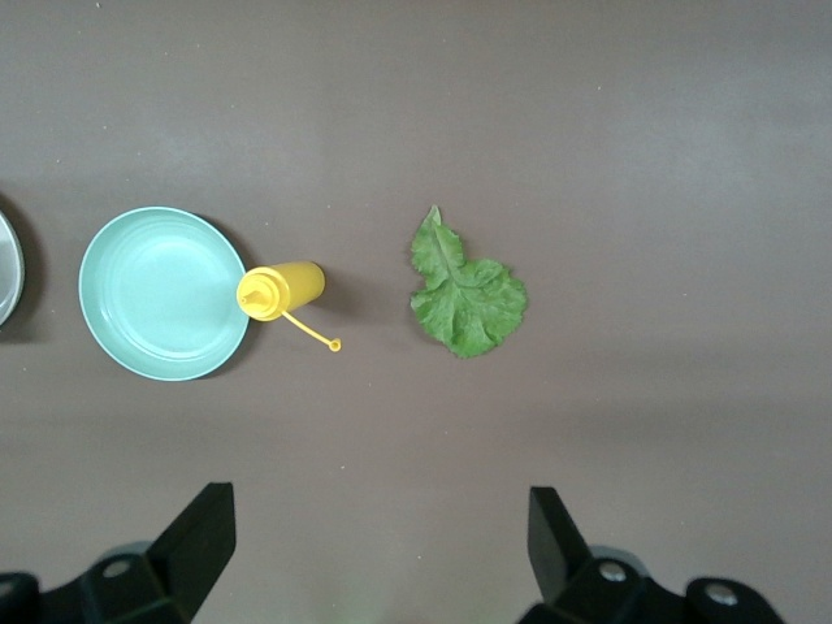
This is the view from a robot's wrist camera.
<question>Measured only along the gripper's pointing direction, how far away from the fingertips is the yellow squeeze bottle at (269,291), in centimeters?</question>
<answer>Still 27.3 cm.</answer>
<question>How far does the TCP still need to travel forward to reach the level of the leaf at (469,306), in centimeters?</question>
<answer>40.8 cm forward.</answer>
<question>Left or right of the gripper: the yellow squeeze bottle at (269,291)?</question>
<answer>Looks like left.</answer>
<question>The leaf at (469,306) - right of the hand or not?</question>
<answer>Yes.</answer>
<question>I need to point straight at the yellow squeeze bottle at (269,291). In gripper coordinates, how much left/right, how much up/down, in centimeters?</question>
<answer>It's 11.4 cm left and 4.8 cm up.</answer>
